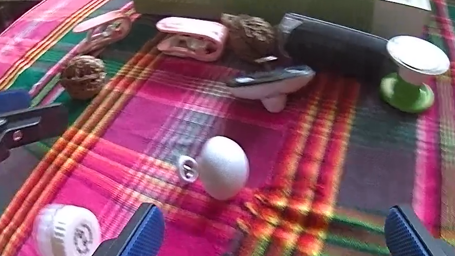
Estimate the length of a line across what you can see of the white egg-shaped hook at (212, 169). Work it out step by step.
Real span: about 2.3 cm
Edges: (203, 187), (230, 138)
Apparent span = sqrt((230 - 203)^2 + (187 - 138)^2) = 56 px
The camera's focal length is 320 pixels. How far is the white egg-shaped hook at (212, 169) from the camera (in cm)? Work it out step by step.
Distance = focal length * real span / apparent span = 320 * 2.3 / 56 = 13.1 cm
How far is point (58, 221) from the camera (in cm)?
9.6
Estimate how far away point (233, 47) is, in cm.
19.4
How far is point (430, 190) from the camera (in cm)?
13.2
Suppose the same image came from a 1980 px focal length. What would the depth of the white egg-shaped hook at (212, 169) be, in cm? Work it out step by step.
Distance = focal length * real span / apparent span = 1980 * 2.3 / 56 = 81.3 cm
